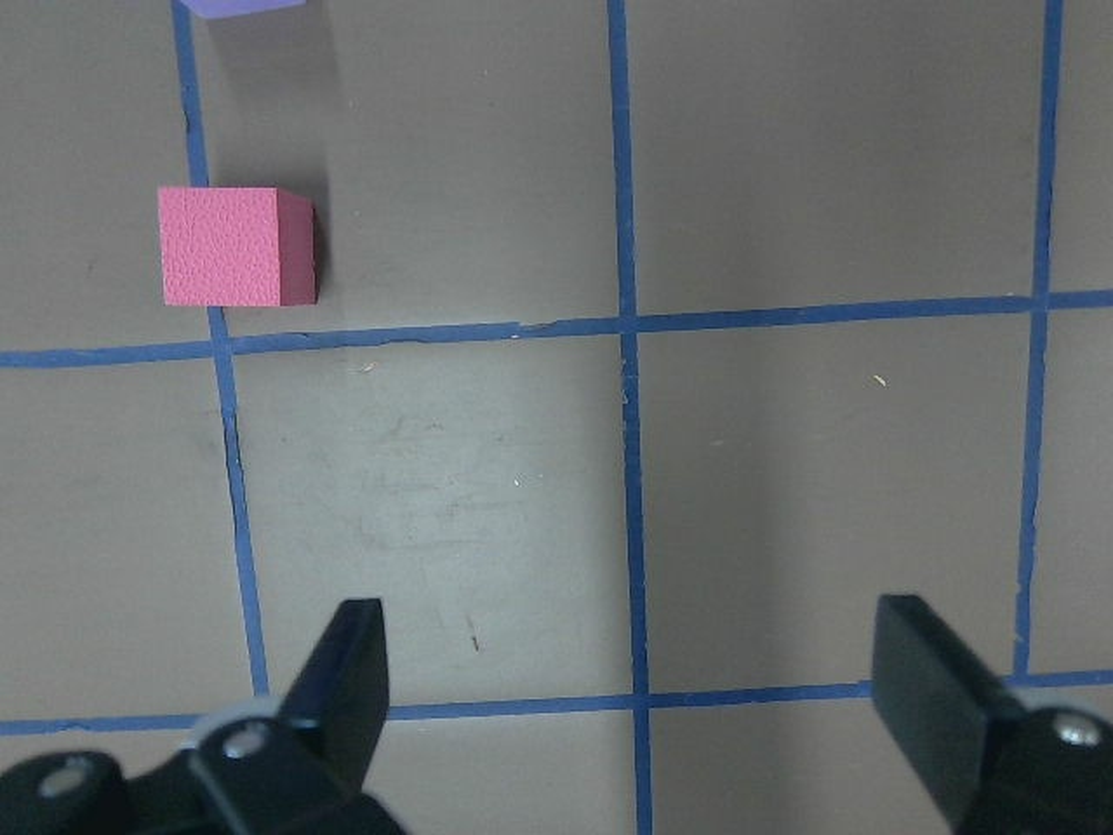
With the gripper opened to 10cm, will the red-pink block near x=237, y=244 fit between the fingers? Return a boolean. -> true
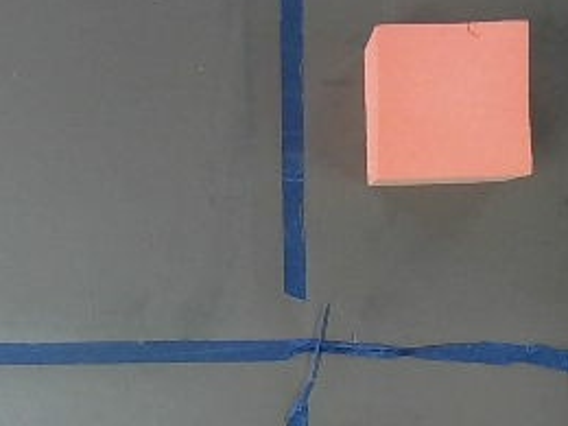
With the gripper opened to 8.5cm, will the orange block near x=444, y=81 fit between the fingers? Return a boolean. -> true
